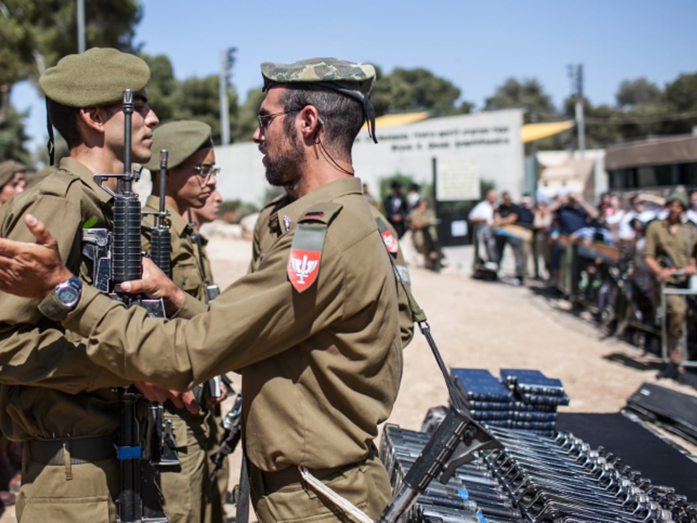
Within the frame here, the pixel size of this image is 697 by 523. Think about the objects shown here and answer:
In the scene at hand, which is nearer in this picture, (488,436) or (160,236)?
(488,436)

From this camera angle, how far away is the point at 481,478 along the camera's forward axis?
11.7 feet

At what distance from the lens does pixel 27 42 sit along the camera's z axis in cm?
2305

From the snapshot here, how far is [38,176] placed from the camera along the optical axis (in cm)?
421

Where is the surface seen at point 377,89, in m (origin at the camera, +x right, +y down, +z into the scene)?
(2.51, -15.06, 60.24)

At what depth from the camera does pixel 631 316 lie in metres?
10.1

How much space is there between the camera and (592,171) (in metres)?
43.8

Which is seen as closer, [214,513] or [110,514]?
[110,514]

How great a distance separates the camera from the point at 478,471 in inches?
144

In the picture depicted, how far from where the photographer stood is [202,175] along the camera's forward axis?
4086 mm

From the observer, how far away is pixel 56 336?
215 centimetres

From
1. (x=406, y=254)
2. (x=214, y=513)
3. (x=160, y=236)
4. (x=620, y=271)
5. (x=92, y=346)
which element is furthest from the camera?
(x=406, y=254)

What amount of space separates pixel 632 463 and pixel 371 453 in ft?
8.31

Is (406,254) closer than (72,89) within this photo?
No

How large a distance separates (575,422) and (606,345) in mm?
5954

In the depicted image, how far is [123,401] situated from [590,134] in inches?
2993

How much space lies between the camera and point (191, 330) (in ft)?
6.40

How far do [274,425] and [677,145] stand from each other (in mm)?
26541

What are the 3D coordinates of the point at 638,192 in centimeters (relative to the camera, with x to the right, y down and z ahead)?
(934, -222, 2235)

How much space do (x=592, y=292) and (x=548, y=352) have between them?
2855mm

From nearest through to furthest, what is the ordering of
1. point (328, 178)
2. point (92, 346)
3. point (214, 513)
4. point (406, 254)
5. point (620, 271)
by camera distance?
point (92, 346) → point (328, 178) → point (214, 513) → point (620, 271) → point (406, 254)

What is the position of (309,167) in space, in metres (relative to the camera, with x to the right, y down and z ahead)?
(-0.13, -0.31, 2.29)

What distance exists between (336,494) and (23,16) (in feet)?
85.6
